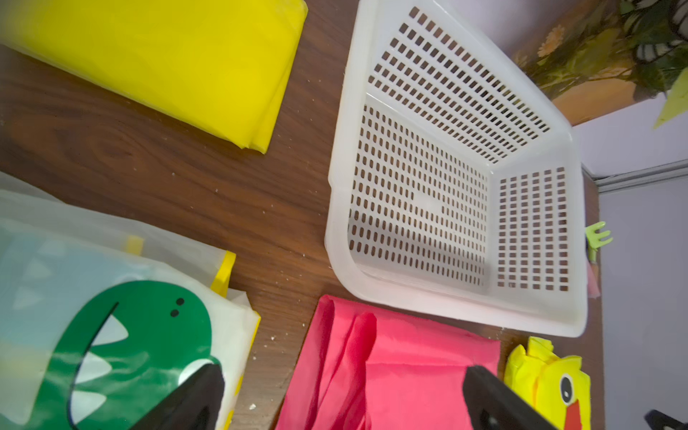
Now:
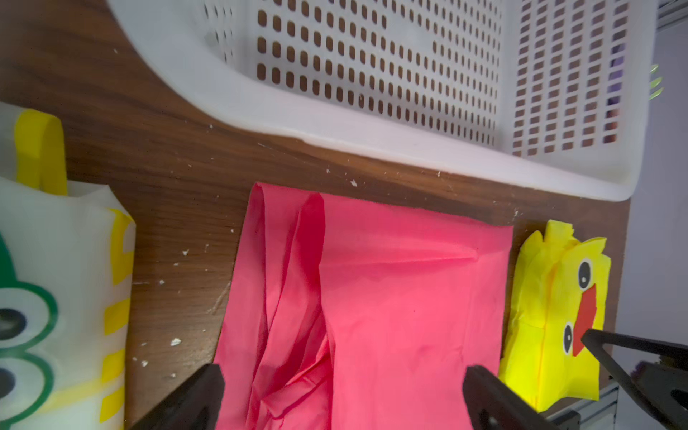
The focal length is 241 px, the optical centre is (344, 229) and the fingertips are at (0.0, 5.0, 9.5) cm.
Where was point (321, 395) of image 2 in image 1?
out of view
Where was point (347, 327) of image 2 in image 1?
[379, 412]
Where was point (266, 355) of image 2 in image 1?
[314, 428]
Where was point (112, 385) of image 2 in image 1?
out of view
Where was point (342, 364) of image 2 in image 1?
out of view
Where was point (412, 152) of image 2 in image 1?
[436, 308]
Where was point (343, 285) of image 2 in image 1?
[379, 378]
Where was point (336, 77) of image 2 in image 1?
[381, 228]
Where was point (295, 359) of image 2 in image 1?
out of view
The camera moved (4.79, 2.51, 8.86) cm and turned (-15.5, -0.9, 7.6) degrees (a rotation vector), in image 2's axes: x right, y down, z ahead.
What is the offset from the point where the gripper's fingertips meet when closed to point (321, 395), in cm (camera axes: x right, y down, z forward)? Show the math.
In image 1: out of view, so can't triangulate
Depth by eye: about 16.0 cm
Right of the camera: about -1.5 cm
Down from the camera: about 10.3 cm
Offset = (right, down, depth) - fingertips = (-1.5, 10.3, 16.0) - (0.0, 5.0, 9.5) = (-1.5, 5.3, 6.5) cm
Between the fingers? no
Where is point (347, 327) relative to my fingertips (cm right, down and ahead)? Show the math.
In image 1: (379, 412)
Lens distortion: small
Without the rotation = (379, 412) rotated by (15.5, 0.9, -7.6) degrees = (394, 320)
Parallax in x = 394 - 347 = 47 px
Pixels from centre = 394 - 344 = 50 px
Depth = (focal length * move right - pixels from centre * move ahead) / parallax = (241 * 4.79 - 50 * 8.86) / 47 = (1154.39 - 443) / 47 = 711.39 / 47 = 15.1 cm
Right of the camera: about 0.2 cm
Down from the camera: about 5.7 cm
Offset = (right, down, depth) - fingertips = (0.2, 5.7, 15.1) - (0.0, 5.0, 9.5) = (0.2, 0.7, 5.6) cm
Between the fingers? no
